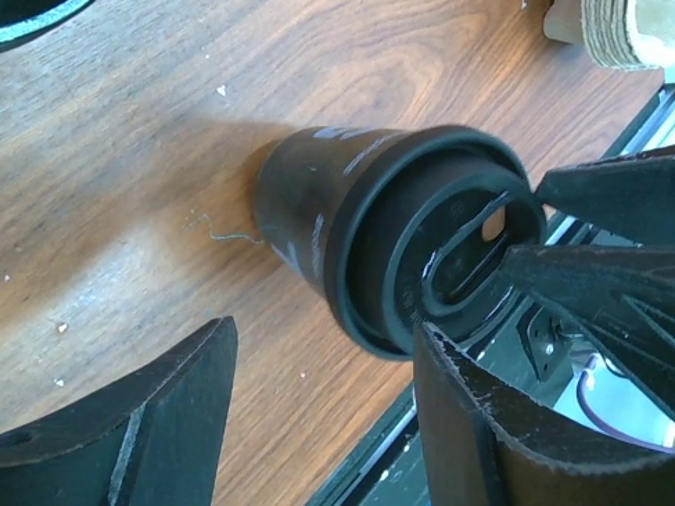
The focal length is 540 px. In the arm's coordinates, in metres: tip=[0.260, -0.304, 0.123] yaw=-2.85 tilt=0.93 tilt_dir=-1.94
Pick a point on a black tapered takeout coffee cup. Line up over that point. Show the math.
Black tapered takeout coffee cup: pixel (397, 222)
Going straight down, the gripper lands at: (164, 267)
Gap right in the image ≈ 0.032 m
Gap up in the image ≈ 0.027 m
Image right, in the arm's axes = (cos(yaw), sin(yaw)) = (cos(-2.85), sin(-2.85)) = (-0.958, -0.287)
Image up, in the arm's axes = (-sin(yaw), cos(yaw)) = (0.287, -0.958)
Move = gap right * image right + gap up * image up = 0.032 * (-0.958, -0.287) + 0.027 * (0.287, -0.958) = (-0.023, -0.035) m
Goal = tip + move = (0.260, -0.304) + (-0.023, -0.035) = (0.237, -0.339) m
Distance to move = sqrt((-0.023)^2 + (-0.035)^2) = 0.042 m
Lined up already (within 0.02 m)? 0.042 >= 0.02, so no
